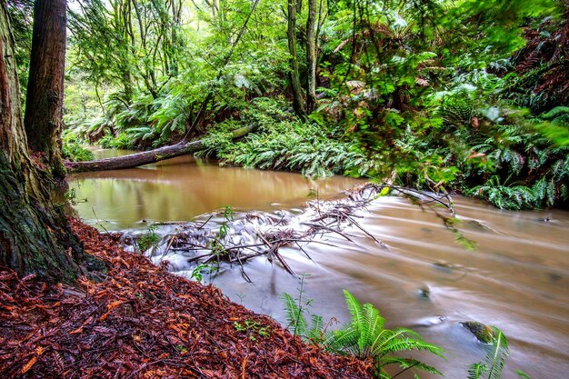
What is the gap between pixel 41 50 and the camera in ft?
16.1

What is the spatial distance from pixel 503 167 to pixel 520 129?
6.31 metres

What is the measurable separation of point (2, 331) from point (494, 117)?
196 centimetres

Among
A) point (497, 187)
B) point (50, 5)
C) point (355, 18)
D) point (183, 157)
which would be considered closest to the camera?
point (355, 18)

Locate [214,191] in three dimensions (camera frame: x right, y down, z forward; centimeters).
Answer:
(-167, 4, 688)

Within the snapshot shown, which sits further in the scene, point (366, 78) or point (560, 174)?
point (560, 174)

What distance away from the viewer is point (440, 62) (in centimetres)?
117

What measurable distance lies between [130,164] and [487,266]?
32.6 ft

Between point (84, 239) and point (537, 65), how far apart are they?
9086 millimetres

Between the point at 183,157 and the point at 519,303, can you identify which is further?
the point at 183,157

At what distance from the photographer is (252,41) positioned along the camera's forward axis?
980cm

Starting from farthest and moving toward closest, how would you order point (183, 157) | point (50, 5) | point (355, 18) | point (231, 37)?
point (183, 157), point (231, 37), point (50, 5), point (355, 18)

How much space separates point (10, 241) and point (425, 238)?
431 centimetres

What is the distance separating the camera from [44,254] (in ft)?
4.97

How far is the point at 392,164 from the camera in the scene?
129cm

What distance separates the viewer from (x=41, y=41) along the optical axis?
486 cm

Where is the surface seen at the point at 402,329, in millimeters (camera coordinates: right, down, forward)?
(783, 931, 1908)

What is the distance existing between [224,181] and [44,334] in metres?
6.95

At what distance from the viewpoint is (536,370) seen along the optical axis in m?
1.90

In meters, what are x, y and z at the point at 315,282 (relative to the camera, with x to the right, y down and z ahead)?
(0.32, 0.96, 2.97)

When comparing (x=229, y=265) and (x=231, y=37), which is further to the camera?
(x=231, y=37)

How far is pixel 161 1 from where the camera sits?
18.4 ft

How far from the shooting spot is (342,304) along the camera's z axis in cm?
260
